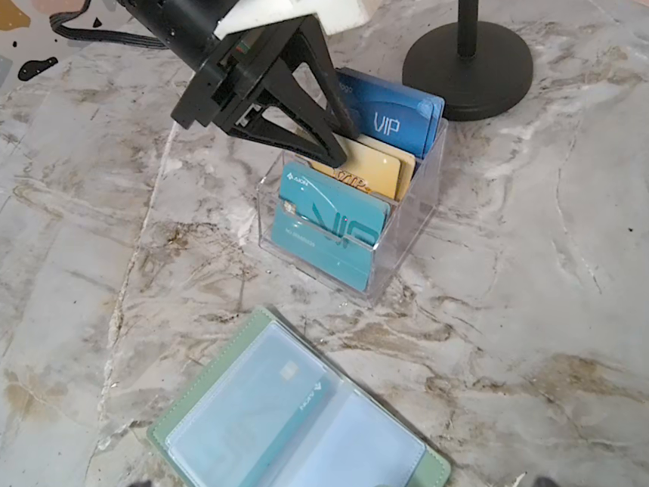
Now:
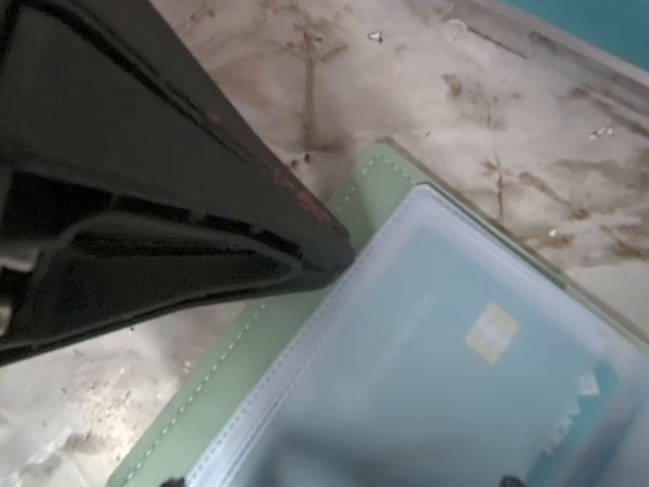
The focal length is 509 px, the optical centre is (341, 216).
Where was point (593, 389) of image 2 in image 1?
[319, 387]
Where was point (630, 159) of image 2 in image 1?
[351, 314]
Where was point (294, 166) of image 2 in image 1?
[231, 318]
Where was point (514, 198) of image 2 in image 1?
[310, 328]
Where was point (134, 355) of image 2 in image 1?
[162, 390]
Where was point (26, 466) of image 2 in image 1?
[113, 434]
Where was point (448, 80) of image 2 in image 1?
[292, 287]
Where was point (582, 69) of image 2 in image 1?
[337, 282]
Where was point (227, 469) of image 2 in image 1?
[190, 423]
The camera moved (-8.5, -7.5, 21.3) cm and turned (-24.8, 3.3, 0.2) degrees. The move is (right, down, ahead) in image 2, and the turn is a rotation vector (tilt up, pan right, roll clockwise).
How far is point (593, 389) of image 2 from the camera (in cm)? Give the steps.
Same point in image 1: (319, 387)
Lens distortion: small, but non-square pixels can throw off triangulation
Depth by eye ≈ 10.8 cm
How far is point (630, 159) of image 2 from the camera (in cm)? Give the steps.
Same point in image 1: (351, 314)
Lens distortion: small
With the camera's turn undone = (351, 314) rotated by (24.8, -3.3, -0.2) degrees = (321, 90)
Parallax in x = 321 − 630 = -309 px
Pixels from centre = 321 − 341 = -20 px
Depth = (focal length × move right − pixels from centre × move ahead) ÷ parallax = (509 × (-8.5) − (-20) × 21.3) ÷ (-309) = (-4326.5 − (-426)) ÷ (-309) = -3900.5 ÷ (-309) = 12.6 cm
